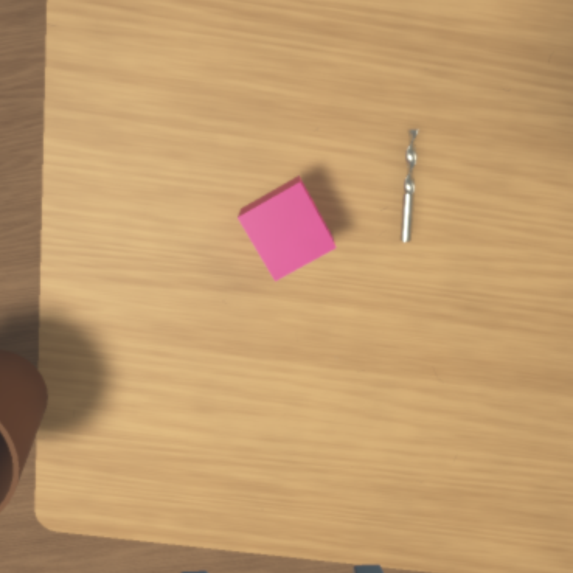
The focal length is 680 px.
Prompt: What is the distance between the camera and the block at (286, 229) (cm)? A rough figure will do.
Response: The block at (286, 229) has a depth from the camera of 39 centimeters.

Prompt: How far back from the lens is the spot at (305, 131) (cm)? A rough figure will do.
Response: The range from the camera to the spot at (305, 131) is 40 centimeters.

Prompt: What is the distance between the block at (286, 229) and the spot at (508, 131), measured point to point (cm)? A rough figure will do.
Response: The direct distance between the block at (286, 229) and the spot at (508, 131) works out to 14 centimeters.

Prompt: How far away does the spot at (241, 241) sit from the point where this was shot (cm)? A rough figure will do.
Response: Relative to the camera, the spot at (241, 241) sits at a depth of 42 centimeters.

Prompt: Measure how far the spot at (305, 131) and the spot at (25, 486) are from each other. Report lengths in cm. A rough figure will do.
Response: The vector from the spot at (305, 131) to the spot at (25, 486) has a length of 30 centimeters.

